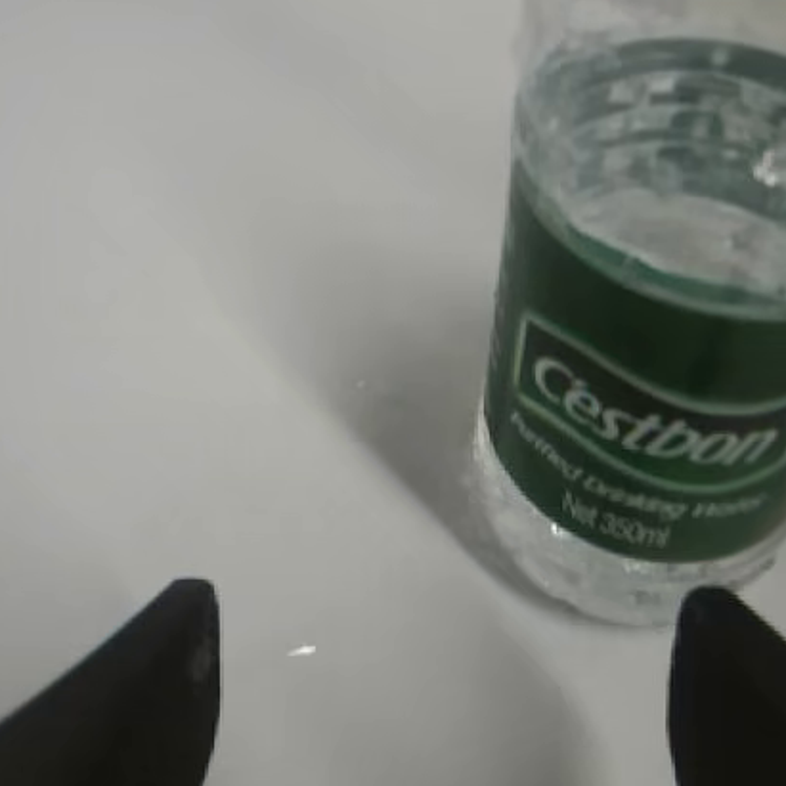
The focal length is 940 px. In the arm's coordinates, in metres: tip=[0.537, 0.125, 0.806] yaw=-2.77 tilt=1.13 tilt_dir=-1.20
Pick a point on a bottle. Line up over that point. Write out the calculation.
Bottle: pixel (706, 333)
Spot straight below the gripper: (451, 761)
Gap right in the image ≈ 0.029 m
Gap up in the image ≈ 0.020 m
Image right, in the arm's axes = (cos(yaw), sin(yaw)) = (cos(-2.77), sin(-2.77)) = (-0.932, -0.363)
Image up, in the arm's axes = (-sin(yaw), cos(yaw)) = (0.363, -0.932)
Move = gap right × image right + gap up × image up = 0.029 × (-0.932, -0.363) + 0.020 × (0.363, -0.932) = (-0.020, -0.029) m
New position = tip + move = (0.537, 0.125) + (-0.020, -0.029) = (0.517, 0.096) m
Distance to move = √((-0.020)² + (-0.029)²) = 0.035 m
Lined up before moving (within 0.02 m)? 0.035 ≥ 0.02, so no
